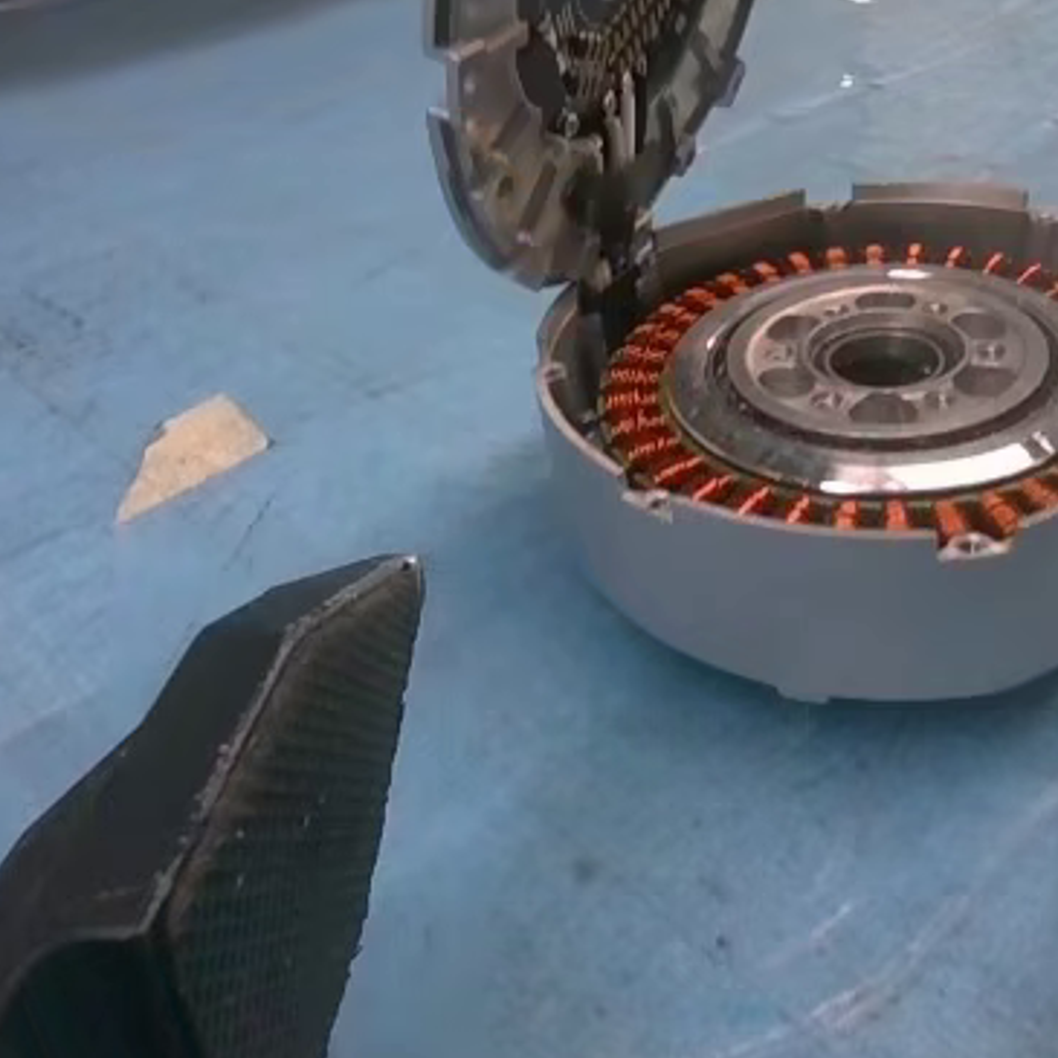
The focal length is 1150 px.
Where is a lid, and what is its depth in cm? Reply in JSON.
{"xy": [598, 15], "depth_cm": 15.0}
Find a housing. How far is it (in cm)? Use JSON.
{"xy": [905, 465], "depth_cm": 13.8}
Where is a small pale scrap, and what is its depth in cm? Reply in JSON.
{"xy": [195, 447], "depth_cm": 20.3}
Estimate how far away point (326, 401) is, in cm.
21.2
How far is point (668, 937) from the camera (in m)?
0.12
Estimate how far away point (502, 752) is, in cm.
14.1
